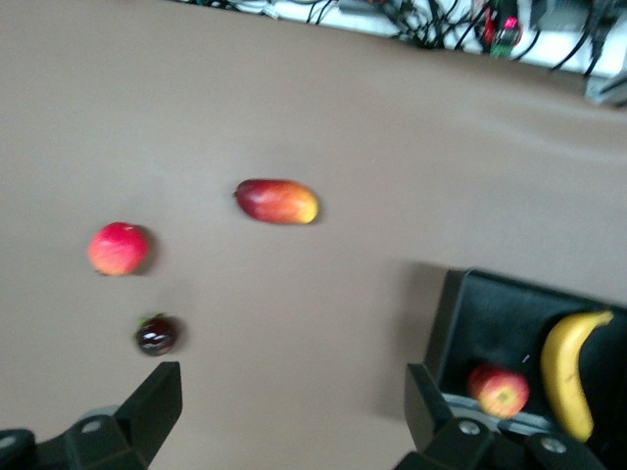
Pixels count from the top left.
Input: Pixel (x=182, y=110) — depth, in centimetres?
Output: 59.7 cm
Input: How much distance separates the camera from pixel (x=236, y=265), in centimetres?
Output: 60.1 cm
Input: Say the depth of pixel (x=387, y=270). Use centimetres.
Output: 59.1 cm
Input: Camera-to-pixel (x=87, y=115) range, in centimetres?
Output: 60.5 cm
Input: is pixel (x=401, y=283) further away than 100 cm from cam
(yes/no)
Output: No
